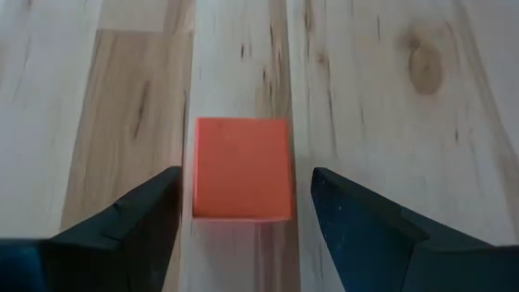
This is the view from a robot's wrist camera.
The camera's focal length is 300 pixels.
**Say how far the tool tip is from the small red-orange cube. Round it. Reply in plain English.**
About 0.02 m.

